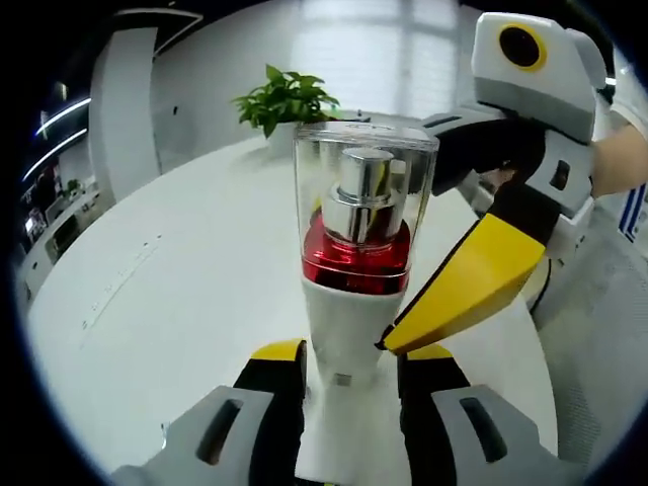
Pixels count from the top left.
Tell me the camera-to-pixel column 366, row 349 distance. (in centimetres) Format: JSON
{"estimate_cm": 9.1}
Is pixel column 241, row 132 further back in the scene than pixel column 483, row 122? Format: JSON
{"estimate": true}
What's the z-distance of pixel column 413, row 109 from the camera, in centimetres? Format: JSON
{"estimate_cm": 165.0}
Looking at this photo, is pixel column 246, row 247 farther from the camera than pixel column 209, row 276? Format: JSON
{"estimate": true}
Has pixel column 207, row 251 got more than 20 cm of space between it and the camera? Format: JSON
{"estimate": true}
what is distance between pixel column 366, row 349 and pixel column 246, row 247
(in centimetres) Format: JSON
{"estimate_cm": 23.9}
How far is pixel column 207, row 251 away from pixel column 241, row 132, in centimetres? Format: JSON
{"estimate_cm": 227.4}
